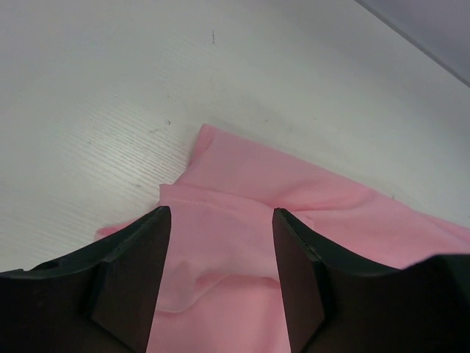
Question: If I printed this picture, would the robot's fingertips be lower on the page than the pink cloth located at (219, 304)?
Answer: no

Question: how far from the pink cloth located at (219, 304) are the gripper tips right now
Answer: 0.143 m

